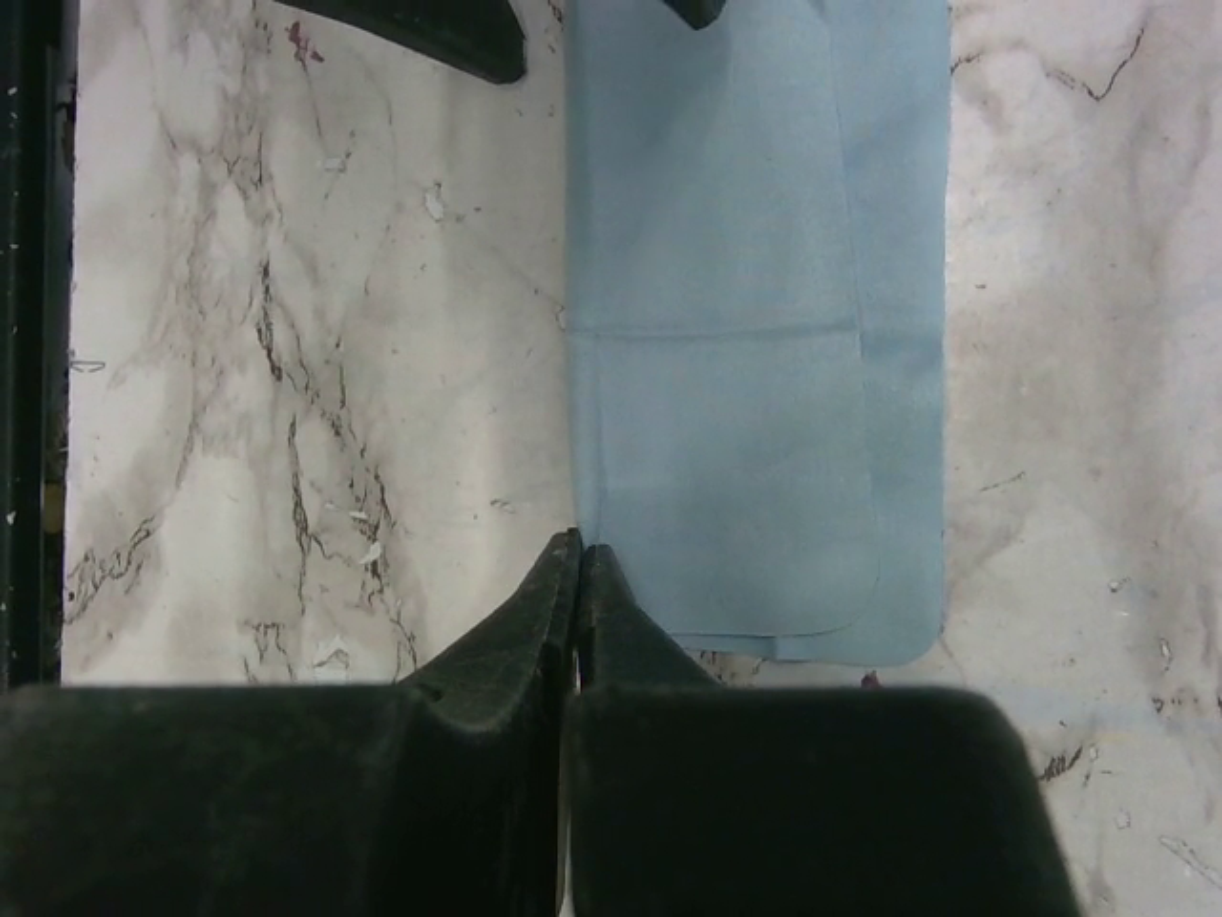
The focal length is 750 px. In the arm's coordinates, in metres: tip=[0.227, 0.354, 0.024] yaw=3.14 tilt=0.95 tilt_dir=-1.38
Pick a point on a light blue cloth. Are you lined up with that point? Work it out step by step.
Light blue cloth: pixel (757, 157)
Going straight down, the gripper lands at: (602, 558)
Offset right in the image: about 0.035 m
Offset up in the image: about 0.080 m
Image right, in the arm's axes = (cos(yaw), sin(yaw)) = (cos(3.14), sin(3.14)) = (-1.000, 0.002)
Image up, in the arm's axes = (-sin(yaw), cos(yaw)) = (-0.002, -1.000)
Move = offset right * image right + offset up * image up = 0.035 * (-1.000, 0.002) + 0.080 * (-0.002, -1.000) = (-0.035, -0.080) m
New position = tip + move = (0.227, 0.354) + (-0.035, -0.080) = (0.192, 0.274) m
Distance to move = sqrt((-0.035)^2 + (-0.080)^2) = 0.087 m
Lined up (within 0.02 m)? 0.087 >= 0.02, so no
